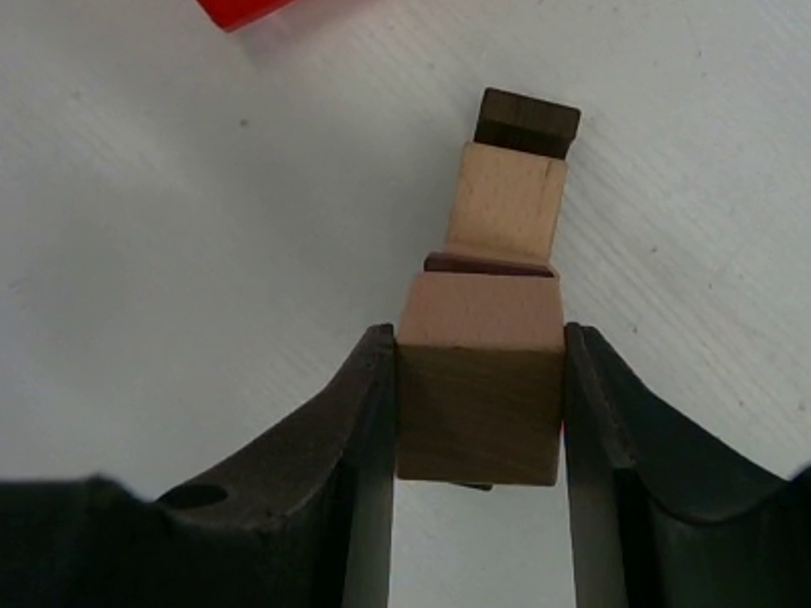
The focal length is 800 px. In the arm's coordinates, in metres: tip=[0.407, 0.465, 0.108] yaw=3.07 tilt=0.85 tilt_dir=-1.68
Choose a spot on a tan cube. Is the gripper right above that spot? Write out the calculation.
Tan cube: pixel (477, 339)
Spot straight below the gripper: (489, 321)
Error right in the picture ≈ -0.003 m
Error up in the picture ≈ -0.001 m
Picture right, in the arm's axes = (cos(yaw), sin(yaw)) = (cos(3.07), sin(3.07)) = (-0.997, 0.072)
Picture up, in the arm's axes = (-sin(yaw), cos(yaw)) = (-0.072, -0.997)
Move = error right × picture right + error up × picture up = -0.003 × (-0.997, 0.072) + (-0.001) × (-0.072, -0.997) = (0.003, 0.001) m
Target = tip + move = (0.407, 0.465) + (0.003, 0.001) = (0.410, 0.466) m
Length of the move = √(0.003² + 0.001²) = 0.003 m
Lined up (within 0.02 m)? 0.003 < 0.02, so yes
